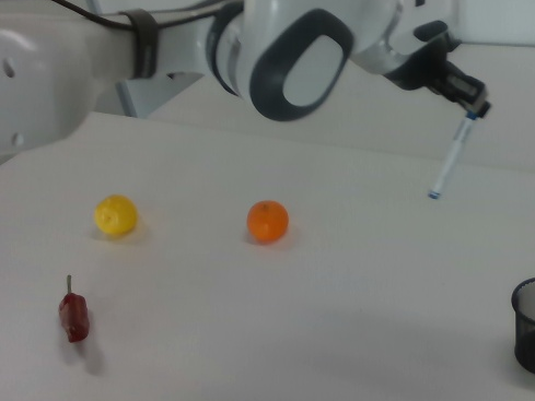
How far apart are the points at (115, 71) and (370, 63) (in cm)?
24.6
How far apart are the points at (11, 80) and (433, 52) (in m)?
0.405
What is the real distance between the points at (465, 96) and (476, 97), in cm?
1.3
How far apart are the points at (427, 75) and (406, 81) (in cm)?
2.3
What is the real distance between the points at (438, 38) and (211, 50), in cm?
23.7
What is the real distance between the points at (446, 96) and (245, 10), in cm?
26.7
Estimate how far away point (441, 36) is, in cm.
71.6
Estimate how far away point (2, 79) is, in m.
0.466
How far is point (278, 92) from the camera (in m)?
0.599
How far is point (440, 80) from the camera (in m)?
0.723
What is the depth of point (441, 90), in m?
0.752
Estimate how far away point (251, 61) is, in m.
0.596
